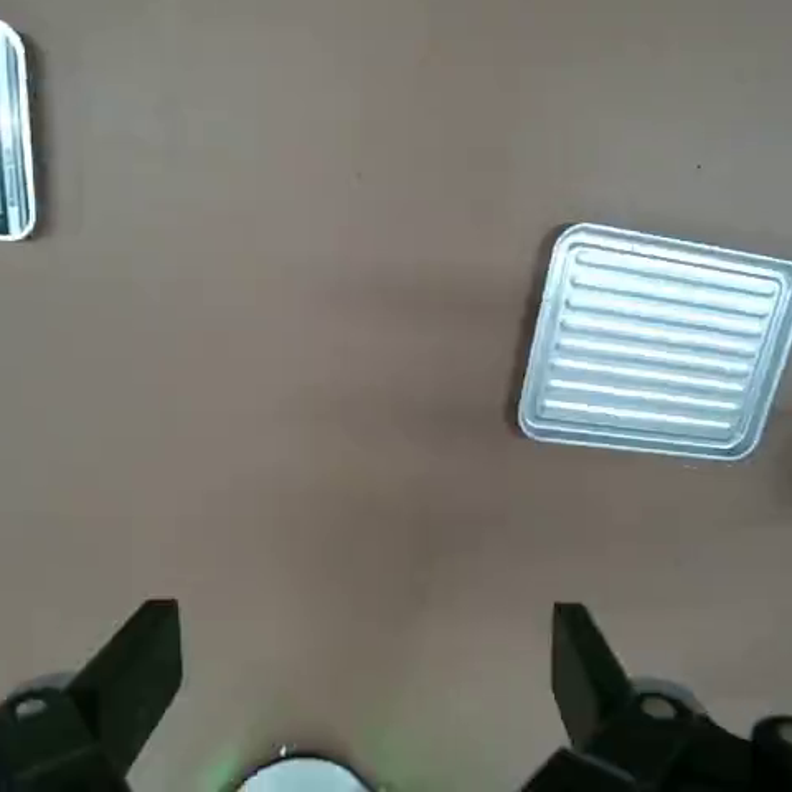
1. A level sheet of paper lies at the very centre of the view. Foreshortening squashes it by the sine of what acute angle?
72°
